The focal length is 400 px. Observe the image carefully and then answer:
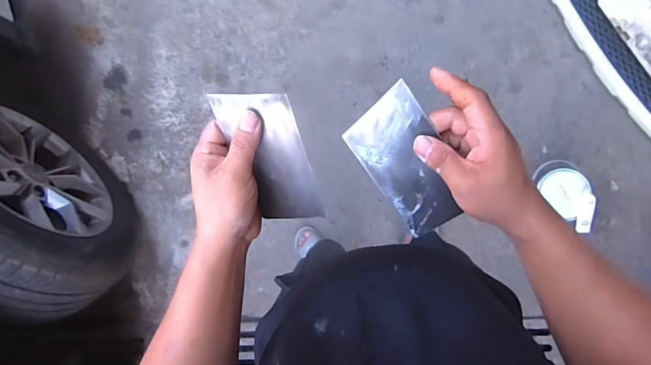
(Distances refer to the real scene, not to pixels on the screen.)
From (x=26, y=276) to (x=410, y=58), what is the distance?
1285 mm

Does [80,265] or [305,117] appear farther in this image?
[305,117]

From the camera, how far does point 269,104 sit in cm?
33.6

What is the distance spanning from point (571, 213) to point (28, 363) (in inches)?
64.37

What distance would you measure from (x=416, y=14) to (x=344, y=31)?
267 mm

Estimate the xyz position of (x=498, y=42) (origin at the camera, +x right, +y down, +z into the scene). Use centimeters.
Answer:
(60.3, -48.9, 139.7)

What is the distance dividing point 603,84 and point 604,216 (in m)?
0.459

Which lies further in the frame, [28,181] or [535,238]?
[28,181]

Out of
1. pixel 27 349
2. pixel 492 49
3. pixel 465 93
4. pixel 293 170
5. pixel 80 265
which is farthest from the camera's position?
pixel 492 49

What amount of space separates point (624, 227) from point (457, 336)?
4.929ft

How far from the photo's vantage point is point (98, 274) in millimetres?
1095

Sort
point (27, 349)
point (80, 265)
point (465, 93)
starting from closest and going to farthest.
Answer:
1. point (465, 93)
2. point (80, 265)
3. point (27, 349)

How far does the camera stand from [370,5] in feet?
4.758

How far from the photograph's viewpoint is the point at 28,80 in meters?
1.189

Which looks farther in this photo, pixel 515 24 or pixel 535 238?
pixel 515 24

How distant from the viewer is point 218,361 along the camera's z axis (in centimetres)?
37.2

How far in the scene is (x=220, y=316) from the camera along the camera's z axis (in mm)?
372

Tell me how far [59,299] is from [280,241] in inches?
26.98

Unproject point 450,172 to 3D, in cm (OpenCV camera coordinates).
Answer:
(10.6, -0.9, 34.2)

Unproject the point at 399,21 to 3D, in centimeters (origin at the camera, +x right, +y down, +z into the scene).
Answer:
(26.7, -58.5, 145.0)

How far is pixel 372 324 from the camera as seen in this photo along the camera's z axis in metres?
0.317

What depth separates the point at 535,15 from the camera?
1.416 metres

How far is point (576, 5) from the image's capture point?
1.322 m
